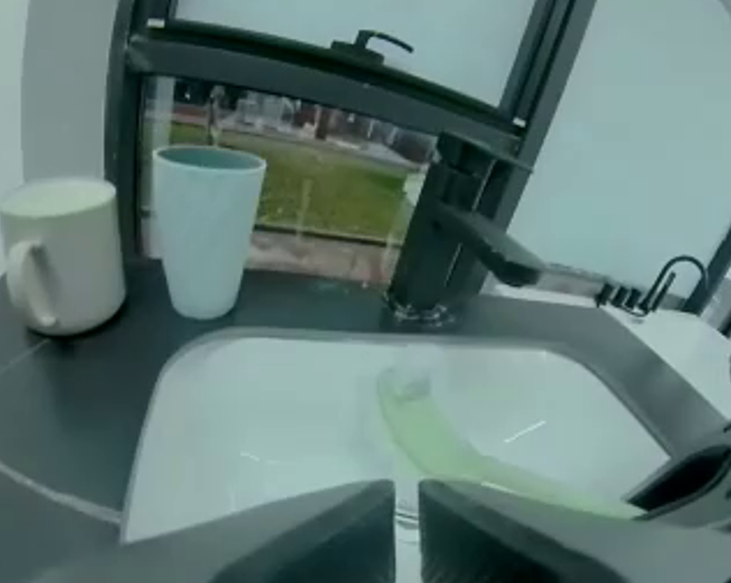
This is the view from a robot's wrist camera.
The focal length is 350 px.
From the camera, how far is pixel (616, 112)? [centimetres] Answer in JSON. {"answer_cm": 95.4}
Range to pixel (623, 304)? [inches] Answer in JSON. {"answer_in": 52.2}
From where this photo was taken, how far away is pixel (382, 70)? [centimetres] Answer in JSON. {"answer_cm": 69.2}
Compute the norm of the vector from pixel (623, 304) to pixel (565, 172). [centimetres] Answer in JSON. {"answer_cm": 73.2}
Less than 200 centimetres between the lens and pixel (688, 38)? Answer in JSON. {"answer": true}
